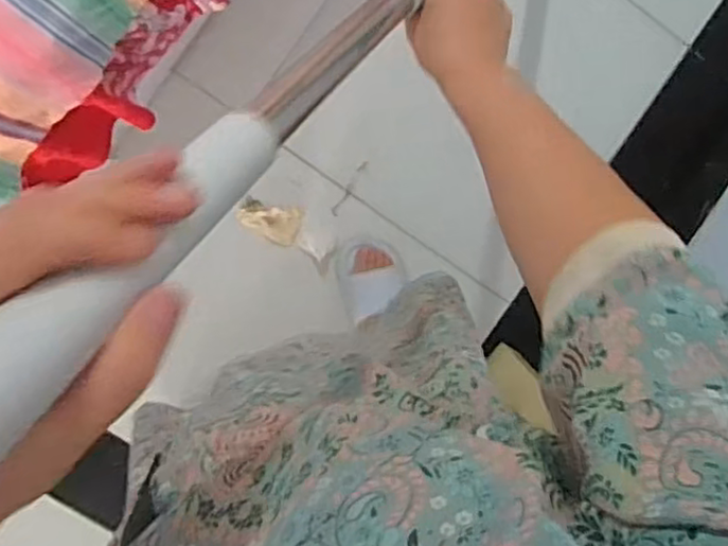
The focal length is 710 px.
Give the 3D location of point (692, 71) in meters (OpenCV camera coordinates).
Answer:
(0.645, -0.394, 1.314)

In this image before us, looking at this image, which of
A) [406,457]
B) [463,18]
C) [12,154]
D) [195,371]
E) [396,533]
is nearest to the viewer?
[396,533]

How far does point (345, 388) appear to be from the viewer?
536mm

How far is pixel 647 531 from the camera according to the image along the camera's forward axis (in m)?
0.25

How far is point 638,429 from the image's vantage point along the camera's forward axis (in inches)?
11.06

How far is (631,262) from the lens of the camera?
35.4cm

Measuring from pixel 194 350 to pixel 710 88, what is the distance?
1.07 m

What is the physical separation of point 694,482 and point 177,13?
95.8 centimetres

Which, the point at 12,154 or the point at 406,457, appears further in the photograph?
the point at 12,154

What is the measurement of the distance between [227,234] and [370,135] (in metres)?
0.31

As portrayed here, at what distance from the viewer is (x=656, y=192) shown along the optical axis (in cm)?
141.4

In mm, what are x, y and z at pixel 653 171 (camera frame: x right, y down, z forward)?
(599, -210, 1410)

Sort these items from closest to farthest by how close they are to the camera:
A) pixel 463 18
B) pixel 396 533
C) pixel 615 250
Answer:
pixel 396 533
pixel 615 250
pixel 463 18

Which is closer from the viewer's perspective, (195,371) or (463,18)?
(463,18)

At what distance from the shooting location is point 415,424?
35.7 cm

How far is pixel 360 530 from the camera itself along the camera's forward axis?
29.6 centimetres

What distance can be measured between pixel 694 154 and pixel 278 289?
0.84 m

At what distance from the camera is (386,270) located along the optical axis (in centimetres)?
132.3

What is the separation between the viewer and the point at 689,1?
129.8cm

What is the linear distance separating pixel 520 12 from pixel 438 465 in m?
1.14

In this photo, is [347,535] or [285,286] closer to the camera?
[347,535]

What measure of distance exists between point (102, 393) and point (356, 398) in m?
0.31

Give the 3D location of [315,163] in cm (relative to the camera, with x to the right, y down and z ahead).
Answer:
(-8.7, -19.9, 129.2)
